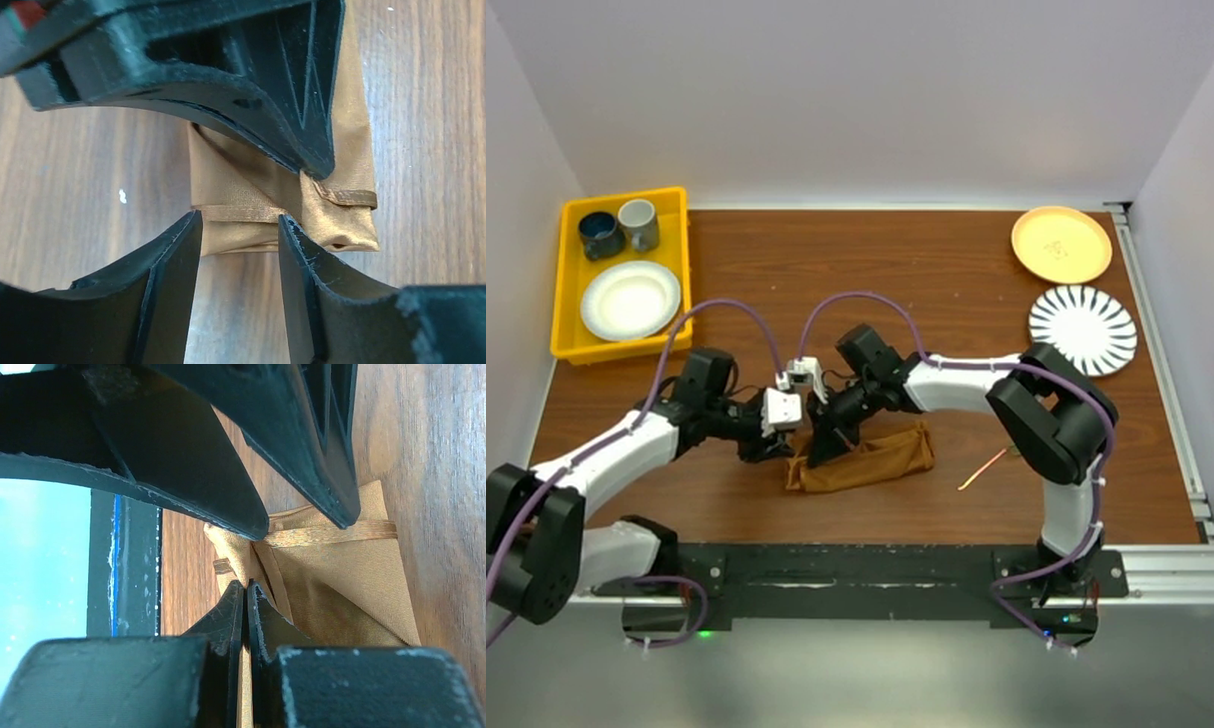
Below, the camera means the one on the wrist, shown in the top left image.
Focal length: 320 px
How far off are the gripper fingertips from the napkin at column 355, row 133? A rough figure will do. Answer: 9 cm
